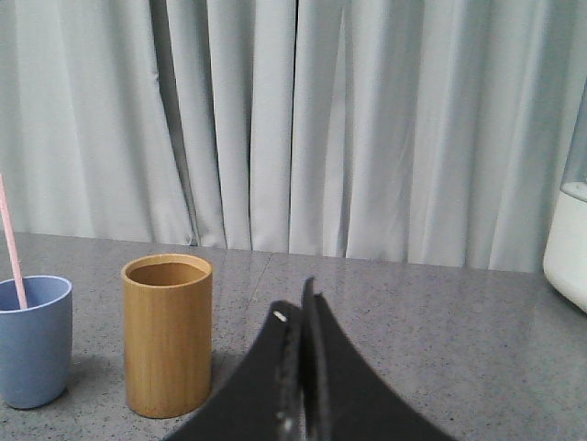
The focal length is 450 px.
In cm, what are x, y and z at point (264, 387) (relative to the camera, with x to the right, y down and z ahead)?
(-0.4, 2.9, 7.5)

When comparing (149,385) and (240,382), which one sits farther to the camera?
(149,385)

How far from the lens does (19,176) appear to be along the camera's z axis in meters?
0.889

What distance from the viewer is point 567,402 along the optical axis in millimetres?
462

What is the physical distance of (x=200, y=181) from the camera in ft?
2.726

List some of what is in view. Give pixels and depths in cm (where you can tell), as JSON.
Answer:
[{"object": "holder", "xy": [167, 333], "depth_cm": 39.5}, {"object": "chopstick", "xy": [11, 246]}, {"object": "cup", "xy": [32, 341], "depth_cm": 39.7}]

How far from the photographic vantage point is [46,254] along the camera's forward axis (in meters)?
0.799

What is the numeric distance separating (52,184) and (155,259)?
55.1 centimetres

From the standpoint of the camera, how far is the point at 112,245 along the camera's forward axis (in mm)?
855

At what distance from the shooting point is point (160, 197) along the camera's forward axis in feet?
2.876

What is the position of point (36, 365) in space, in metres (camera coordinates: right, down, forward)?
(-0.227, 0.138, 0.406)

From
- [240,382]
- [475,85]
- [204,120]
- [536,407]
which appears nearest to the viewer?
[240,382]

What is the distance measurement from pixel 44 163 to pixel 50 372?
0.577 m

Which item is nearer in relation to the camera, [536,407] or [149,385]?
[149,385]

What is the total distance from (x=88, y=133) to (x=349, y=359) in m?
0.860

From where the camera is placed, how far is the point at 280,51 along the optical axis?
0.757m

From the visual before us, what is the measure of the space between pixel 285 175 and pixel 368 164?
0.149m

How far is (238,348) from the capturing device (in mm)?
534
